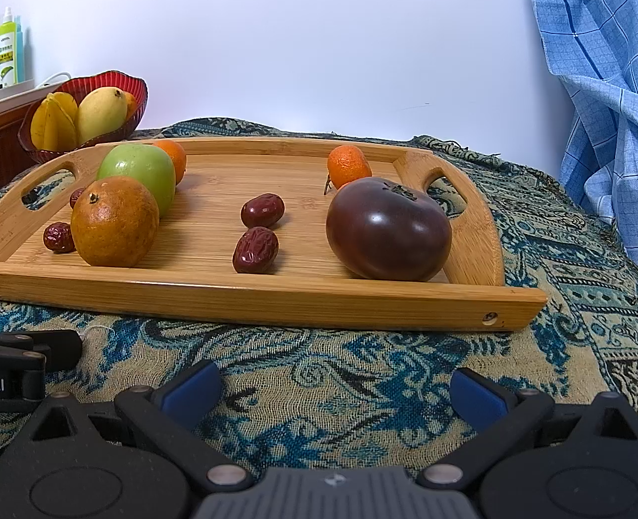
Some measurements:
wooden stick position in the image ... not found
more remote of the surface at <326, 50> and the bamboo tray at <242, 295> ... the surface at <326, 50>
the surface at <423, 379> ↔ the surface at <358, 46> distance ... 610 millimetres
nearer of the surface at <256, 24> and the surface at <154, 119> ... the surface at <256, 24>
the surface at <206, 208>–the mango at <102, 111> distance ... 309 millimetres
starfruit position in the image ... <55, 121>
